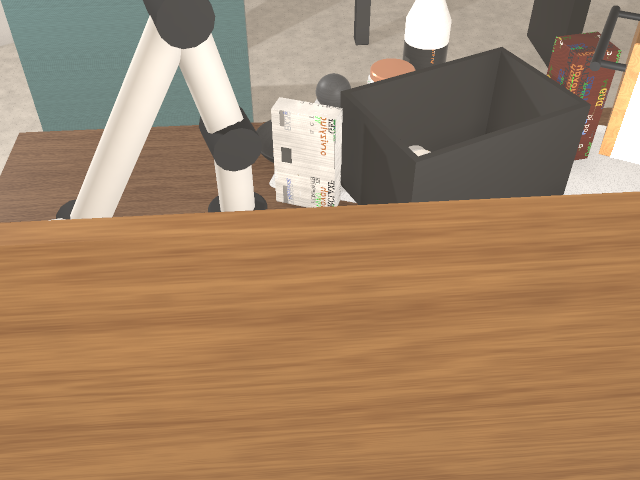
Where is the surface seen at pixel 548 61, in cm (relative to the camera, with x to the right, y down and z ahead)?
(105.2, -82.2, 316.0)

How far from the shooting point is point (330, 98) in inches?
49.13

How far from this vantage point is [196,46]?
2.634 feet

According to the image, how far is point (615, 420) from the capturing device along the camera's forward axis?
1.813ft

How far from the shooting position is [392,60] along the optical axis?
1169 millimetres

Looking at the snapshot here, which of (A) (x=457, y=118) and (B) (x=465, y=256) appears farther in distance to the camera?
(A) (x=457, y=118)

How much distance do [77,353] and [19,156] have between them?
33.41 inches

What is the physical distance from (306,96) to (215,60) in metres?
2.196

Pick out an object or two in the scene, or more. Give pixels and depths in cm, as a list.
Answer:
- ball [331, 89]: 124.2 cm

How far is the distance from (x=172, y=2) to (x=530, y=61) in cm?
278.4

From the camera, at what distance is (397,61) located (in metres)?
1.167

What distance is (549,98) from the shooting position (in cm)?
104.2

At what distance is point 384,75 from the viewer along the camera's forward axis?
3.713 ft

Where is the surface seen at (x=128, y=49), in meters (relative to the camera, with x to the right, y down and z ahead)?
(-0.678, -0.674, 2.429)

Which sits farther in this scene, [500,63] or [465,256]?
[500,63]

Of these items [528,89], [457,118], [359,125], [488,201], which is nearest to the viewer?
[488,201]

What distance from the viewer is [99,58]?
2.444m

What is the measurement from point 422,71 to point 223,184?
355 millimetres
